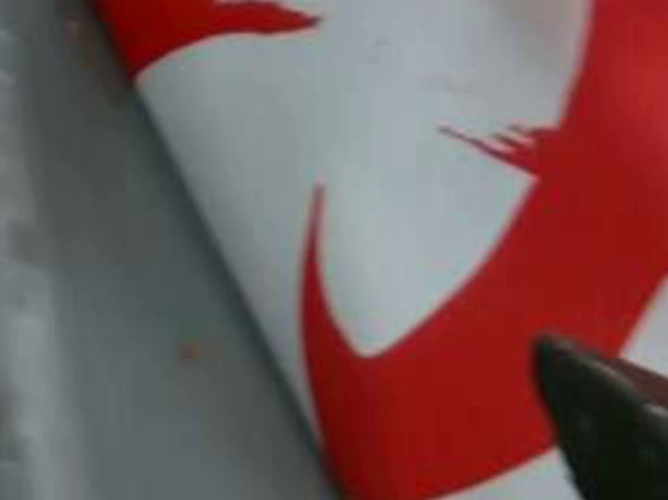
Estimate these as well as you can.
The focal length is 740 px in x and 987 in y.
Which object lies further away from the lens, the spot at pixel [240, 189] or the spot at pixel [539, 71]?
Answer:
The spot at pixel [240, 189]
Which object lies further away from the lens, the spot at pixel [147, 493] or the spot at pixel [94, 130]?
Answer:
The spot at pixel [94, 130]
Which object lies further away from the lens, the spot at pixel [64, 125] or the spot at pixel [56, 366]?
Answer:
The spot at pixel [64, 125]
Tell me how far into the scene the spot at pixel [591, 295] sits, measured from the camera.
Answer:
251mm
